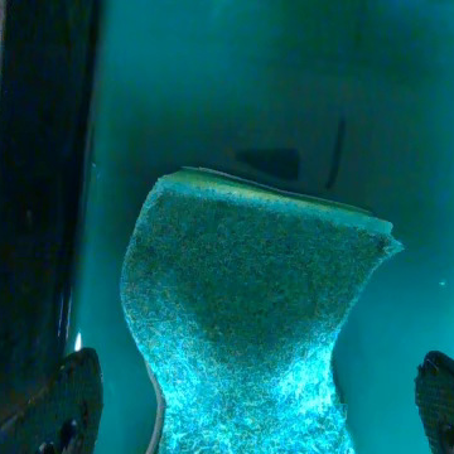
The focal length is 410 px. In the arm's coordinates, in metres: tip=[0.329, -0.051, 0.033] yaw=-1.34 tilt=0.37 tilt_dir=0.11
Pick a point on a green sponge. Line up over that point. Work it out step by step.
Green sponge: at (246, 314)
Going straight down, the gripper lands at: (254, 350)
Offset right in the image ≈ -0.003 m
Offset up in the image ≈ 0.010 m
Image right, in the arm's axes = (cos(yaw), sin(yaw)) = (cos(-1.34), sin(-1.34)) = (0.229, -0.973)
Image up, in the arm's axes = (-sin(yaw), cos(yaw)) = (0.973, 0.229)
Move = offset right × image right + offset up × image up = -0.003 × (0.229, -0.973) + 0.010 × (0.973, 0.229) = (0.009, 0.005) m
New position = tip + move = (0.329, -0.051) + (0.009, 0.005) = (0.338, -0.046) m
Length of the move = √(0.009² + 0.005²) = 0.010 m
Already lined up (within 0.02 m)? 0.010 < 0.02, so yes
